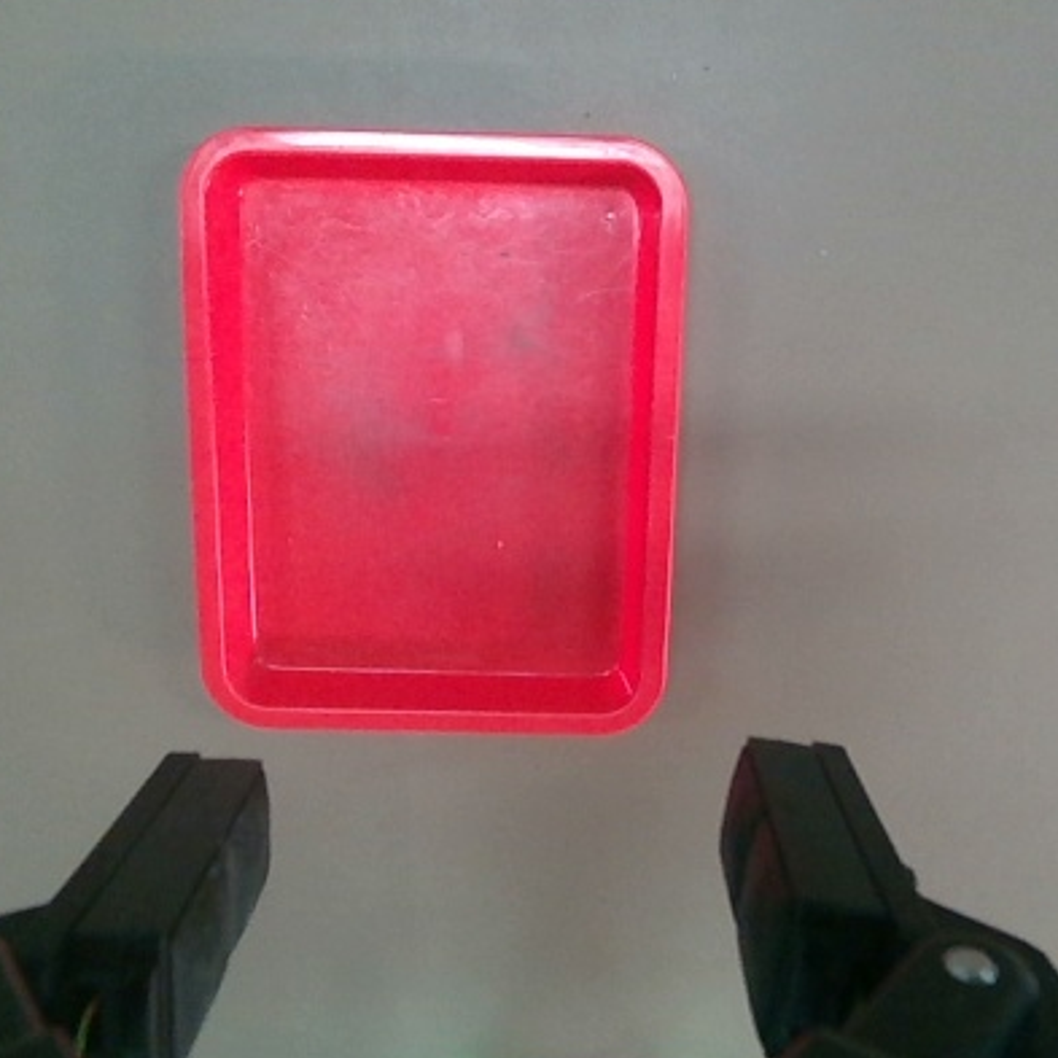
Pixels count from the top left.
Tell me if the red tray would slide into a 4.5 in opening without touching the sides.
a. No b. Yes
a.
Checking: how far is the red tray from my camera right now?
a. 12.8 in b. 4.0 in c. 7.1 in d. 22.9 in
d.
